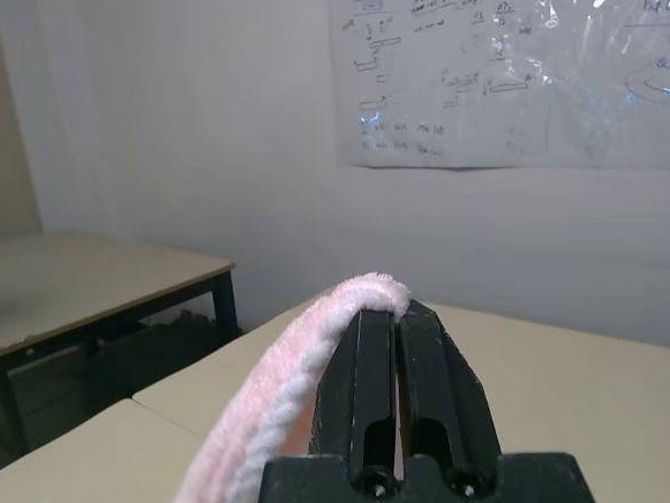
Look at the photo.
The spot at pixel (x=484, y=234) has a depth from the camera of 119 cm.
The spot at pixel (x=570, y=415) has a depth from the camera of 62 cm.
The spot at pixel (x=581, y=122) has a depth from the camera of 101 cm.
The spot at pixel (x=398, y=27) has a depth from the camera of 118 cm.
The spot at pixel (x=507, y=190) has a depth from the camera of 113 cm.
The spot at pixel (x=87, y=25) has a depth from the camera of 188 cm.
